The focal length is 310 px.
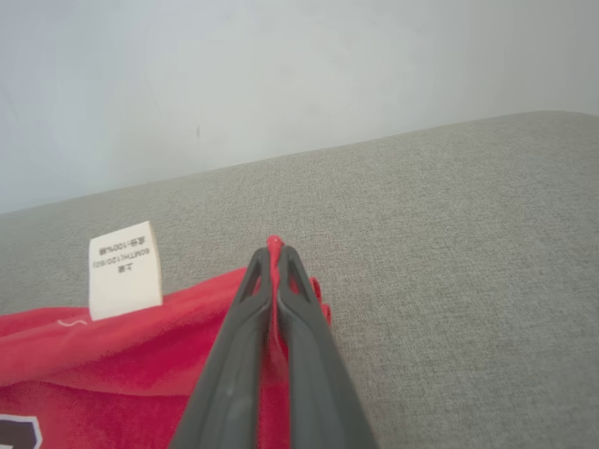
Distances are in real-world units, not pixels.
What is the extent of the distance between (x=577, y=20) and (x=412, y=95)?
215 mm

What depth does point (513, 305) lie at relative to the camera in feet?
0.486

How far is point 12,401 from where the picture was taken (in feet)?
0.477

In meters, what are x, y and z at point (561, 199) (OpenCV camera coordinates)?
(0.173, -0.016, 0.205)

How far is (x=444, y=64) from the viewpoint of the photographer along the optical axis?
430 mm

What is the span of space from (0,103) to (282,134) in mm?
442

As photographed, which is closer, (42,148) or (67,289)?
(67,289)

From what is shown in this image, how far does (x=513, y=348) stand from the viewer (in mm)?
132

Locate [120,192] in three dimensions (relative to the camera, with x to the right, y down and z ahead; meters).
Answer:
(-0.212, -0.039, 0.355)

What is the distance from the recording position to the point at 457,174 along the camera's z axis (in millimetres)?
248

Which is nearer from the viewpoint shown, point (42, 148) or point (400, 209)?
point (400, 209)

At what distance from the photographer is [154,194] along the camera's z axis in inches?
12.86

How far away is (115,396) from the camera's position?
139 millimetres

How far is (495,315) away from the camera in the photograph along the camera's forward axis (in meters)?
0.145

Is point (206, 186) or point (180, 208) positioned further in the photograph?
point (206, 186)

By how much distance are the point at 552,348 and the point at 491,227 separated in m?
0.082

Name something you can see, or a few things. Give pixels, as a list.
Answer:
- white care label [125,269]

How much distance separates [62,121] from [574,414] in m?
0.643
